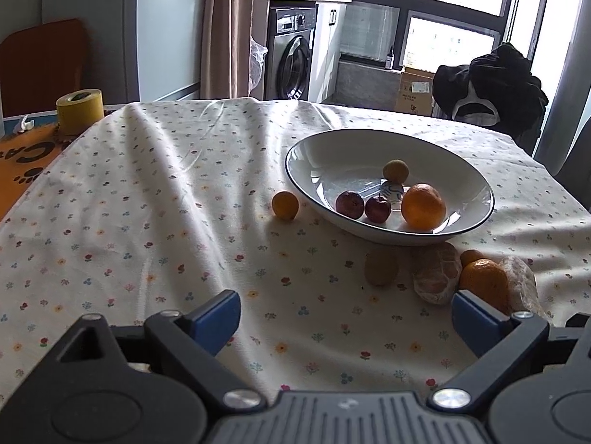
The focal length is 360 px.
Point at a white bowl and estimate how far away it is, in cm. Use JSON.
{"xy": [325, 164], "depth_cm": 39.1}
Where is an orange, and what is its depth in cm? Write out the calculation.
Position in the image: (424, 210)
Endpoints: (404, 219), (440, 196)
Size in pixels = √((440 - 404)² + (219 - 196)²) = 43 px
Real size ≈ 3.8 cm
Depth = focal length · real size / size in pixels = 360 · 3.8 / 43 = 31.8 cm
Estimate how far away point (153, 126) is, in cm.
43.6
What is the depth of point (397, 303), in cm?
26.0
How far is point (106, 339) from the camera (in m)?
0.070
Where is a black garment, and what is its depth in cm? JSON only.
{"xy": [501, 79], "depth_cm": 118.2}
